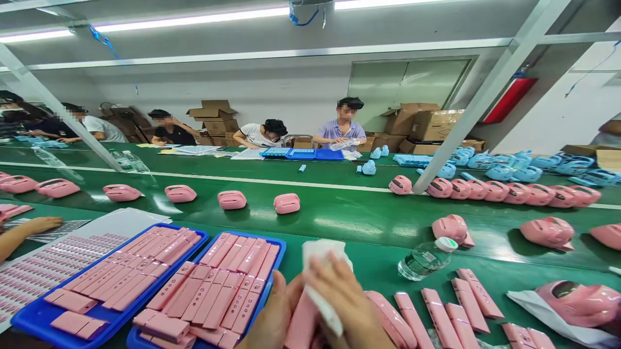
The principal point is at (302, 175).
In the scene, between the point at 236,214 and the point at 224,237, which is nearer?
the point at 224,237

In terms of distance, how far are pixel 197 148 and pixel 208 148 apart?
0.358ft

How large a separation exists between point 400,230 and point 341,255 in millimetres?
543

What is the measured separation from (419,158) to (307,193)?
105.3cm

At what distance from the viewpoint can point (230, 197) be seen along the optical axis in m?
0.70

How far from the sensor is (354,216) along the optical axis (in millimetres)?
688

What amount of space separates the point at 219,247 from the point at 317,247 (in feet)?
1.42

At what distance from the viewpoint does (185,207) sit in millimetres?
797

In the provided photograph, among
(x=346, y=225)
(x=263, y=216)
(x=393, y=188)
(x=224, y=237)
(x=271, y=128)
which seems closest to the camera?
(x=224, y=237)

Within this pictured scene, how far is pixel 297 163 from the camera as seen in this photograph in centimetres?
121.2

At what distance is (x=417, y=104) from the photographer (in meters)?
2.62

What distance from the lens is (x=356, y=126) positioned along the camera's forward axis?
154.5cm

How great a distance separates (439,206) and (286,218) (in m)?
0.80

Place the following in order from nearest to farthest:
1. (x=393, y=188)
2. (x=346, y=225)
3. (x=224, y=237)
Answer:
(x=224, y=237) < (x=346, y=225) < (x=393, y=188)

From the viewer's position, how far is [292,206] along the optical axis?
670mm

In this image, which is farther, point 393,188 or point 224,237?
point 393,188

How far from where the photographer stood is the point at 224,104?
2.88 m

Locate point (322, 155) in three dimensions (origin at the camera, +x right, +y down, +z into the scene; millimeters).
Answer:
(181, -246, 1406)

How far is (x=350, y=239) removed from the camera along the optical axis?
1.895 feet

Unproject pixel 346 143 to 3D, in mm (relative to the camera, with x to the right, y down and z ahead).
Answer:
(354, -343, 1237)

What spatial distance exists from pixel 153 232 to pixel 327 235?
2.174 feet

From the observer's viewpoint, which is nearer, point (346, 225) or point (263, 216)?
point (346, 225)

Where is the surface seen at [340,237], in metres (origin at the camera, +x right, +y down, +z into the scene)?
(0.147, 0.321, 0.584)
